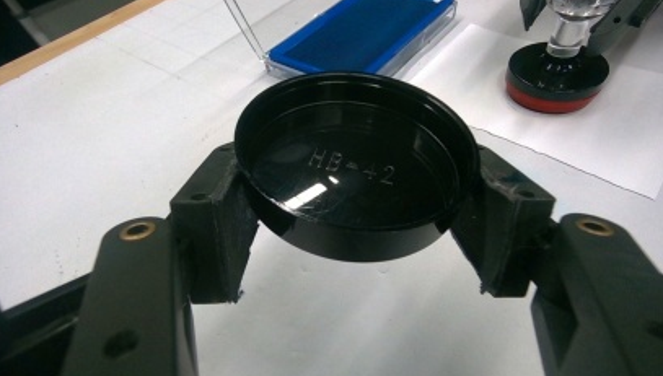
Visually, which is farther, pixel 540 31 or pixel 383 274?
pixel 540 31

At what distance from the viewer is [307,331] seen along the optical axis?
0.147 meters

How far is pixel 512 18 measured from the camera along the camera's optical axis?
0.916 feet

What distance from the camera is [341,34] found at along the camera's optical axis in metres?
0.269

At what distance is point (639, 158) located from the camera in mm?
180

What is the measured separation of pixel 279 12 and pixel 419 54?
15.8 centimetres

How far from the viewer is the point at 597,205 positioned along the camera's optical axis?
0.167 m

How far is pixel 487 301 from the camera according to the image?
146 mm

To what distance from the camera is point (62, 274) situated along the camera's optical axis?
17.9 centimetres

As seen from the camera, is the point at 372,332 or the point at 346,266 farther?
the point at 346,266

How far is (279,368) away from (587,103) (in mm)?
218

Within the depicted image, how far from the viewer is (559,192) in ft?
0.571

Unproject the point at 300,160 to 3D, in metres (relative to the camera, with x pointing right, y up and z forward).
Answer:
(-0.007, 0.007, 0.085)

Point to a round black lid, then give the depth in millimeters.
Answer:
(355, 168), 83 millimeters

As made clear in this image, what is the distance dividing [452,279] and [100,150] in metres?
0.238

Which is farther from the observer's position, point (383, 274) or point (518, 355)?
point (383, 274)

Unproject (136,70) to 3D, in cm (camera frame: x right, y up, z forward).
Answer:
(-17.1, 10.3, 30.6)

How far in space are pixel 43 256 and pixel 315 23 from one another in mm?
240
